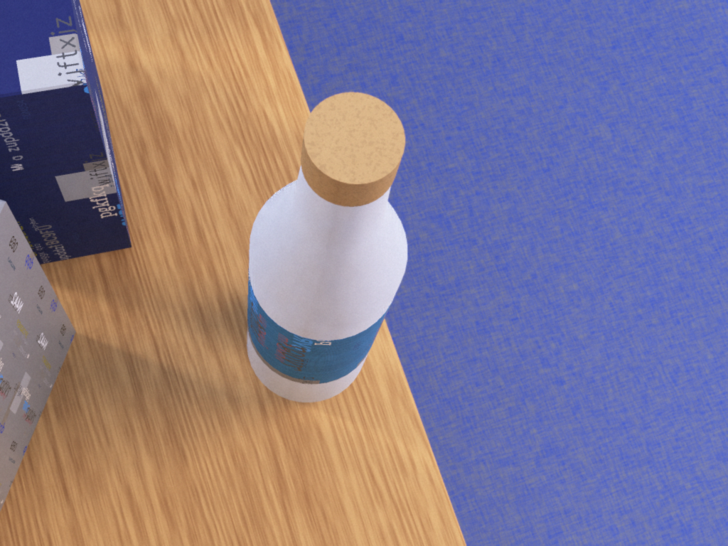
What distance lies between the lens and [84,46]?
1.384 feet

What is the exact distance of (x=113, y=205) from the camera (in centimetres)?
47.6

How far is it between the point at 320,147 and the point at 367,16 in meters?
1.174

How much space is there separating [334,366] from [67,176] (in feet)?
0.454

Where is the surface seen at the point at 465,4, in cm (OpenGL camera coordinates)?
(14.2, 37.6, -145.9)

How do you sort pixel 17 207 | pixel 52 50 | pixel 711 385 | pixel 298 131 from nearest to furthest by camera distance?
1. pixel 52 50
2. pixel 17 207
3. pixel 298 131
4. pixel 711 385

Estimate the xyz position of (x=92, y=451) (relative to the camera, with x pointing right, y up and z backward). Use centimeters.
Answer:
(-12.9, -8.5, -49.4)

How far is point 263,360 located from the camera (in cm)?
47.3

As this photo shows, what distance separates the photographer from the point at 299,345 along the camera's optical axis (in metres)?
0.416

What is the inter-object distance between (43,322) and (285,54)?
21.3 centimetres

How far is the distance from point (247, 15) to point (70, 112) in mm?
215

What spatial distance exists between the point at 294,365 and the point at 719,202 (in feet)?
3.571

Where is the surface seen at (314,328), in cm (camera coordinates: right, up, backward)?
(-1.9, -2.1, -39.0)

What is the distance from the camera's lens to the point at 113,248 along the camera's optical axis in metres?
0.524

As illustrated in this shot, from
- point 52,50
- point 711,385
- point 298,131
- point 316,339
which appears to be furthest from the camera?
point 711,385

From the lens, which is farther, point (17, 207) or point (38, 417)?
point (38, 417)

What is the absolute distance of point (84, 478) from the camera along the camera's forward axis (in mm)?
490

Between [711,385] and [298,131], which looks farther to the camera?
[711,385]

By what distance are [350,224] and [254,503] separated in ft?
0.693

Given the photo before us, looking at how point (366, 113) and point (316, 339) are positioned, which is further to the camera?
point (316, 339)

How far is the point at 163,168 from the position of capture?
1.790 ft

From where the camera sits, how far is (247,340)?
510 millimetres

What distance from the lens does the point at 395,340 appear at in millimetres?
1287
